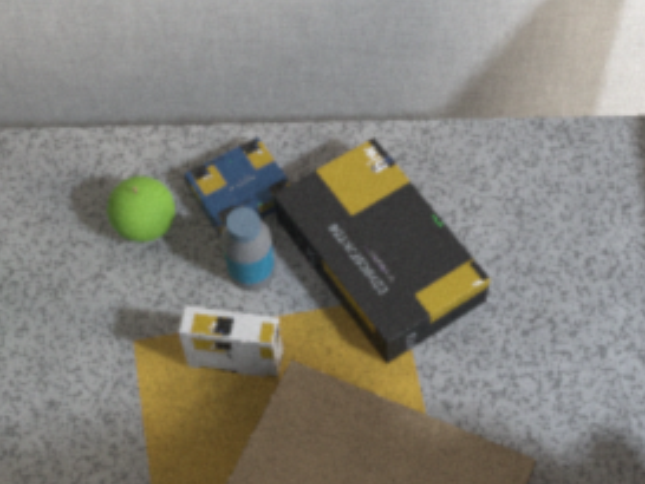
I want to know how far the bottle @ [249, 251] is from the camera. Report lengths in cm. Answer: 124
Does the surface at [360, 93] lie beyond 80 centimeters of the camera? Answer yes or no. Answer: yes
How far back from the lens is the surface at [381, 473] in cm? Answer: 116
Depth reading at the surface at [372, 272] in cm? Answer: 125
Range to the surface at [235, 185] in cm? Answer: 133
